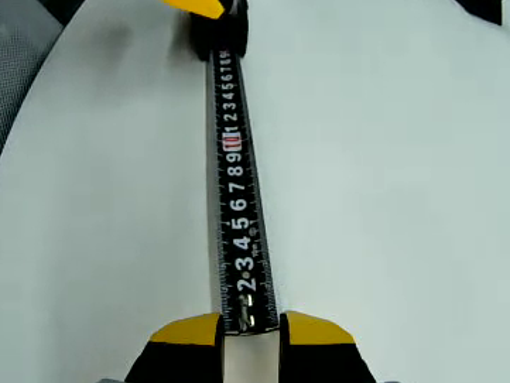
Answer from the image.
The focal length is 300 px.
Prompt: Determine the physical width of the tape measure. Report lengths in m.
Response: 0.022

